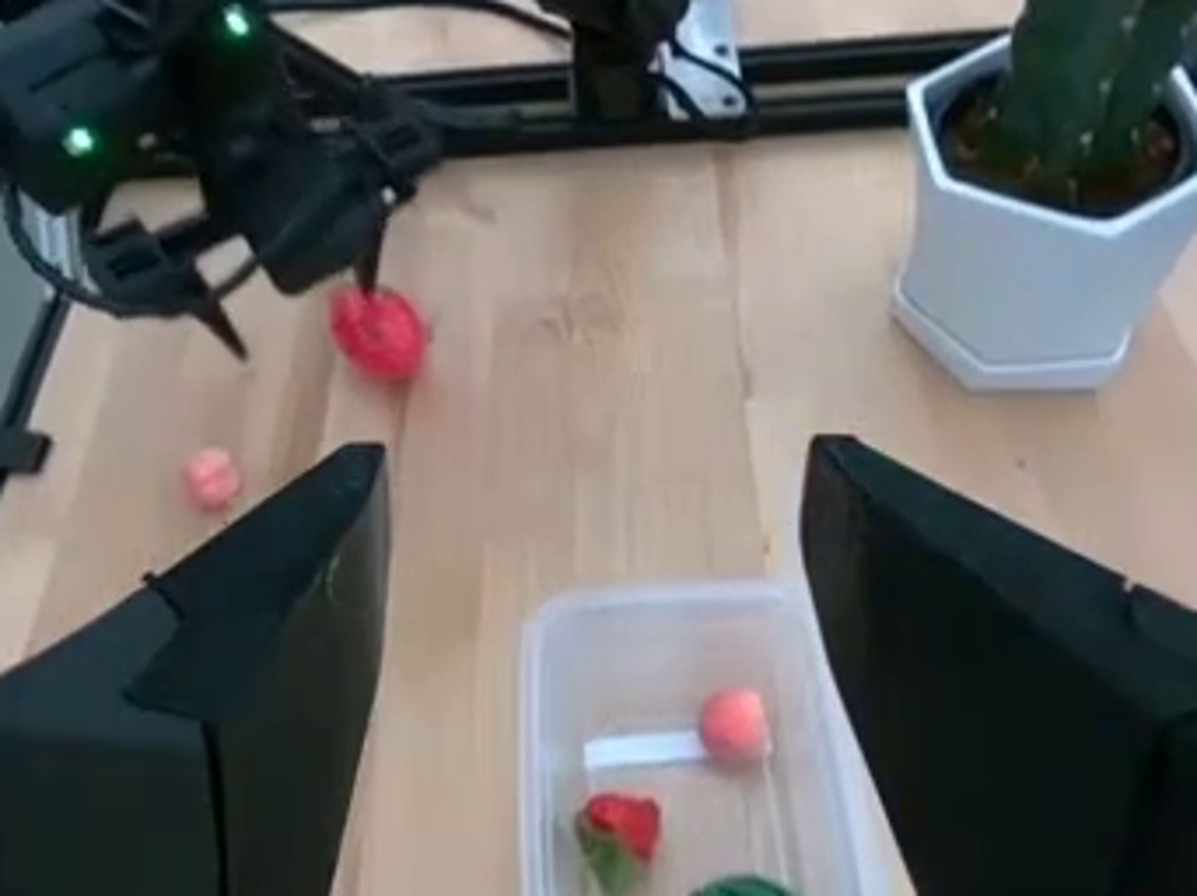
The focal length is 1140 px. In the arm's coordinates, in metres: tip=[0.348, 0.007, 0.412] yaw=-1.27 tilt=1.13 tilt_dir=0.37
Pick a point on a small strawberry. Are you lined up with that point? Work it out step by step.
Small strawberry: at (614, 824)
Spot straight below the gripper: below the image
Error right in the image ≈ -0.015 m
Error up in the image ≈ 0.100 m
Image right, in the arm's axes = (cos(yaw), sin(yaw)) = (cos(-1.27), sin(-1.27)) = (0.296, -0.955)
Image up, in the arm's axes = (-sin(yaw), cos(yaw)) = (0.955, 0.296)
Move = error right × image right + error up × image up = -0.015 × (0.296, -0.955) + 0.100 × (0.955, 0.296) = (0.091, 0.044) m
New position = tip + move = (0.348, 0.007) + (0.091, 0.044) = (0.439, 0.051) m
Distance to move = √(0.091² + 0.044²) = 0.101 m
Lined up (within 0.02 m)? 0.101 ≥ 0.02, so no
